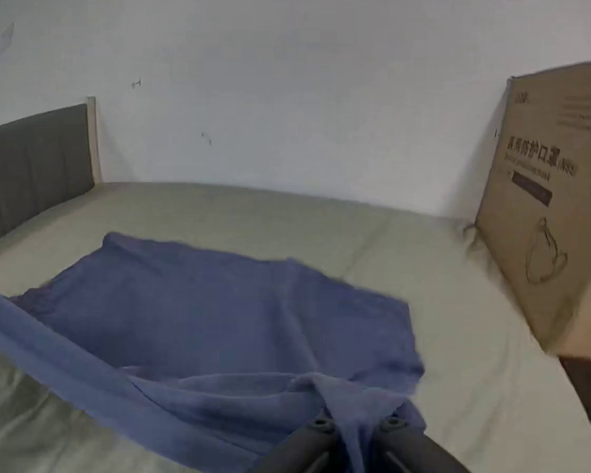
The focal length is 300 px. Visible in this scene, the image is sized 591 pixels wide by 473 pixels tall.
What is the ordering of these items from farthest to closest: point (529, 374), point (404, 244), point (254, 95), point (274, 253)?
point (254, 95) > point (404, 244) > point (274, 253) > point (529, 374)

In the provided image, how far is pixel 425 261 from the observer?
1.912ft

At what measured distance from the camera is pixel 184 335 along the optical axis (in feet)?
1.152

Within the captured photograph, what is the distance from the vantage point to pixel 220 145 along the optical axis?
997 mm

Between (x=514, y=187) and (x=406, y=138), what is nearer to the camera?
(x=514, y=187)

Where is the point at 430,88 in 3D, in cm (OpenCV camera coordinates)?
(36.6, -44.8, 75.2)

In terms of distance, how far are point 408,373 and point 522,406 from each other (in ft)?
0.527

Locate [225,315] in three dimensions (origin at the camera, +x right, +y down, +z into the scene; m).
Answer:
(-0.096, 0.103, 0.388)

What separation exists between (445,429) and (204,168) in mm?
1039

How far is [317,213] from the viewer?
804 mm

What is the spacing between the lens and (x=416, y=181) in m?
0.867

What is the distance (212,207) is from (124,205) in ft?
1.022

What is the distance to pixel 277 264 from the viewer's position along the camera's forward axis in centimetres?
50.8

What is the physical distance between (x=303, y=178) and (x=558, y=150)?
722mm

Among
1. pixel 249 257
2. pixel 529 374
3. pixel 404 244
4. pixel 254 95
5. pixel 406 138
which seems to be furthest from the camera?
pixel 254 95

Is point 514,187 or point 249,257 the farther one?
point 514,187

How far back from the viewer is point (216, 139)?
3.252ft

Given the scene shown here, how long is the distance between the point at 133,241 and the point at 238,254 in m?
0.227

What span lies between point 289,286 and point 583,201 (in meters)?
0.489

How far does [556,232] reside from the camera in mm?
384

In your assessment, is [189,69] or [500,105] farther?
[189,69]

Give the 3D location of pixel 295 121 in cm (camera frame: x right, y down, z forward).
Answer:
(-1.0, -35.7, 90.1)

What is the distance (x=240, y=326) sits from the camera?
0.368 metres
